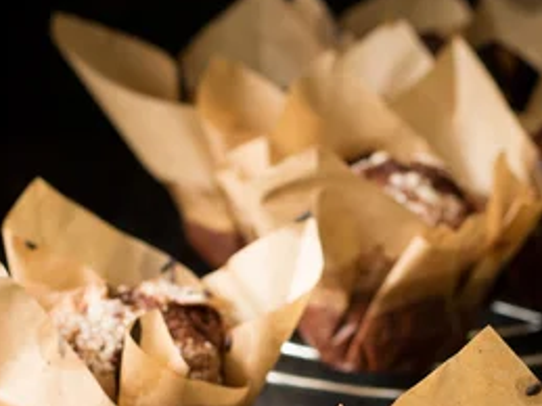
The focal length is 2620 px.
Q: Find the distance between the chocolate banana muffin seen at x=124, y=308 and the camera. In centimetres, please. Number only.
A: 81.4
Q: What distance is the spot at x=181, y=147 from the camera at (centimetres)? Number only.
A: 99.4
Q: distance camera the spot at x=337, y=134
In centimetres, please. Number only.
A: 98.4
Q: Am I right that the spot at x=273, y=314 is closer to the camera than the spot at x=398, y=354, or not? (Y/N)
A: Y.
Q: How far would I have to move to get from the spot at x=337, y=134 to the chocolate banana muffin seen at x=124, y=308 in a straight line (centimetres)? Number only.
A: 19.4
